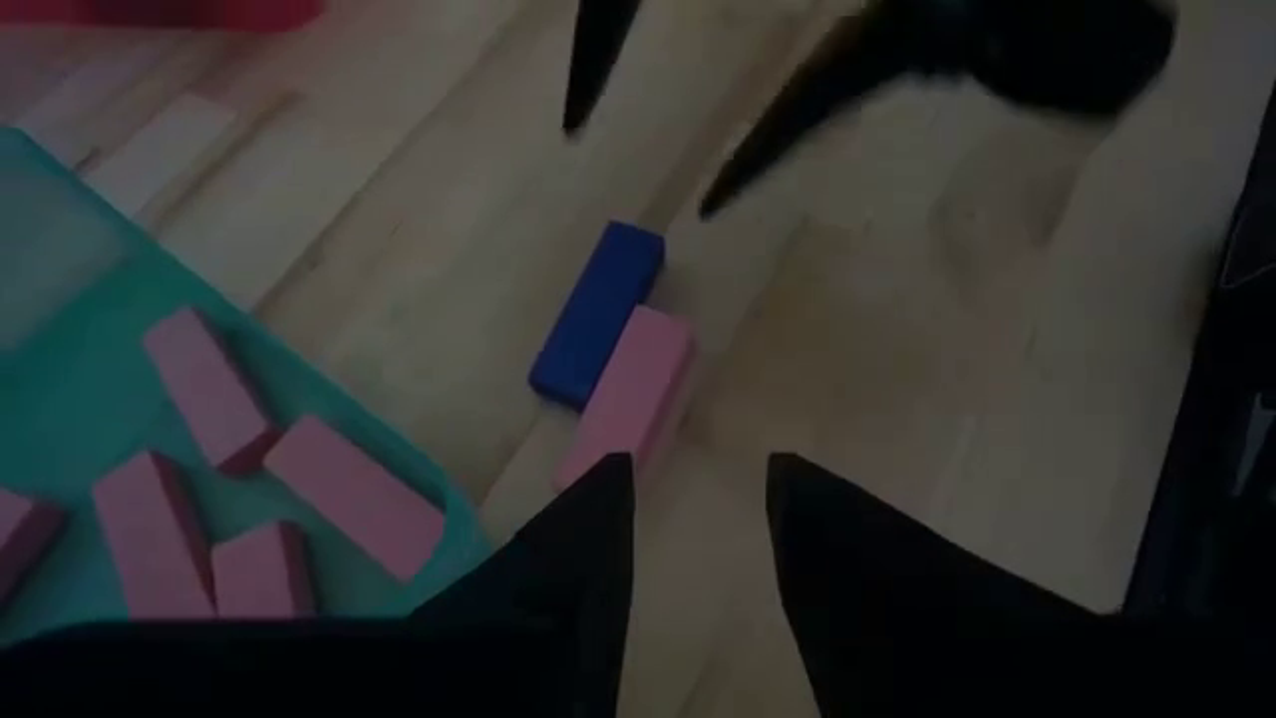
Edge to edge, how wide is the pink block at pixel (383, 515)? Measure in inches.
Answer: 0.9 in
